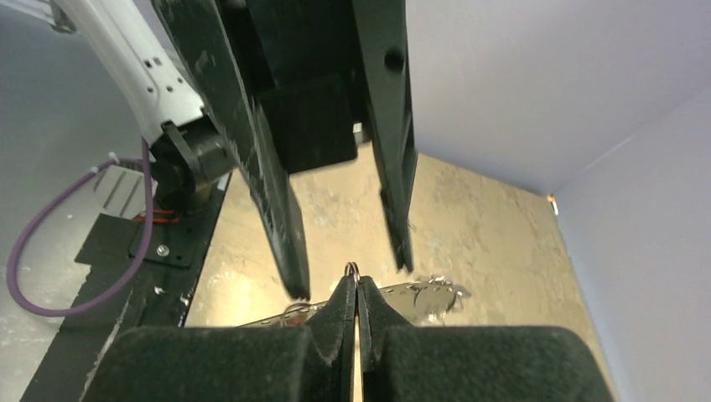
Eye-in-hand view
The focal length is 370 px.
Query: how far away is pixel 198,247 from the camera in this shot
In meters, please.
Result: 0.469
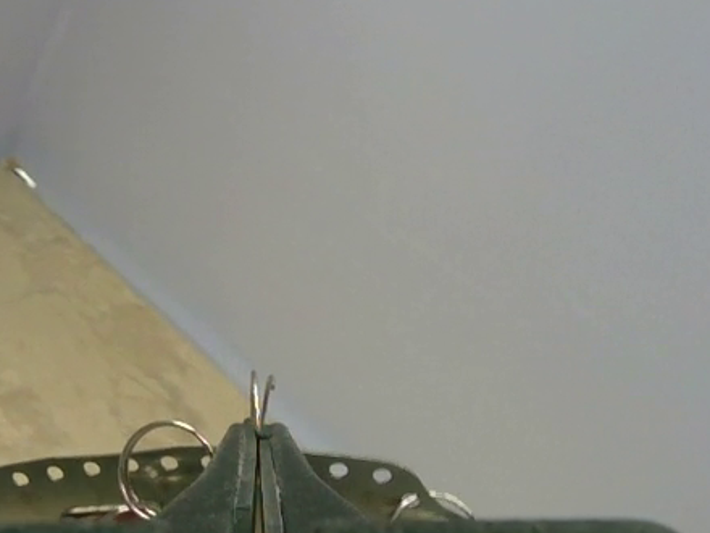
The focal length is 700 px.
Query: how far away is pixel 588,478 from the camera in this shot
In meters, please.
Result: 0.662
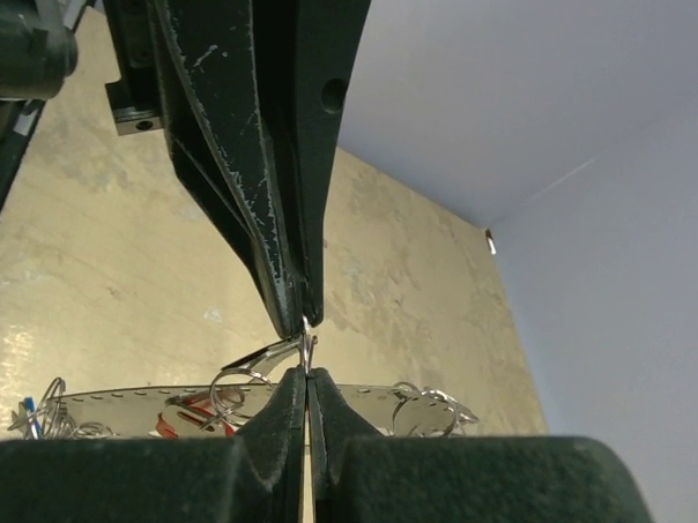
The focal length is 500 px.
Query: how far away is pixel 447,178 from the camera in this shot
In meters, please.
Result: 0.854
